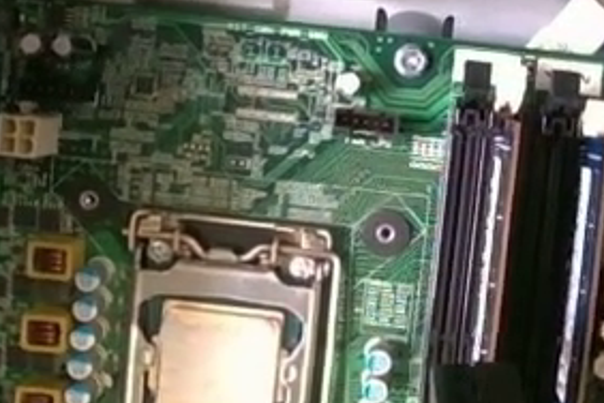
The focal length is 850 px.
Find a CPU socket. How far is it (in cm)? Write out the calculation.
Location: (236, 296)
Opposite edges: (130, 344), (333, 351)
Apparent size = √((333 - 130)² + (351 - 344)²) = 203 px
Physical size ≈ 5.1 cm
Distance from the camera = focal length · physical size / apparent size = 850 · 5.1 / 203 = 21.4 cm
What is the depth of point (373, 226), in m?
0.213
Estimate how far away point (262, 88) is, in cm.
21.2
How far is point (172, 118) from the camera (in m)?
0.212
